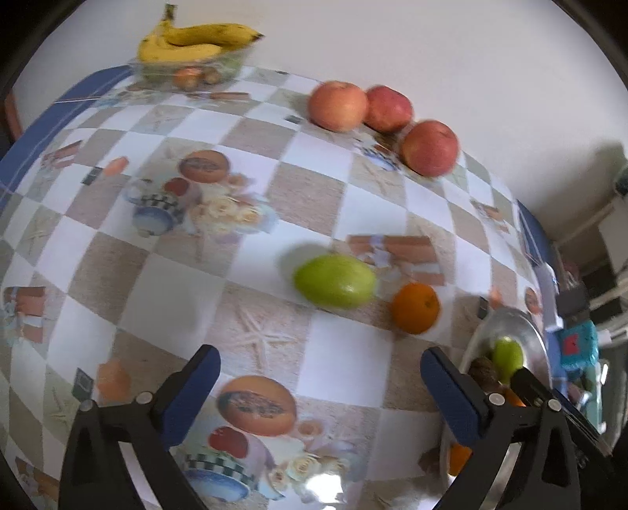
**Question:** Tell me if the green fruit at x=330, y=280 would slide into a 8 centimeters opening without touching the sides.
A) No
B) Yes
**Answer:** B)

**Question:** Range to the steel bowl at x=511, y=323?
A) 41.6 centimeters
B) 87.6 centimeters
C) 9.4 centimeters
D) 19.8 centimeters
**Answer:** D)

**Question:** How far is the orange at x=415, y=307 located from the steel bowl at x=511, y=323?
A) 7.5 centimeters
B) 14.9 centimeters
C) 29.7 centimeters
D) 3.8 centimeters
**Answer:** B)

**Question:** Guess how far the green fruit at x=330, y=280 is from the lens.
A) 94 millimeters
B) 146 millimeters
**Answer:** B)

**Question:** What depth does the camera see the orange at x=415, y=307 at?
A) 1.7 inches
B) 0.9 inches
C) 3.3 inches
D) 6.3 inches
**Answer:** D)

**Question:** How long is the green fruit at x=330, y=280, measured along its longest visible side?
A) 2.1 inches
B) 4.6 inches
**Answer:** A)

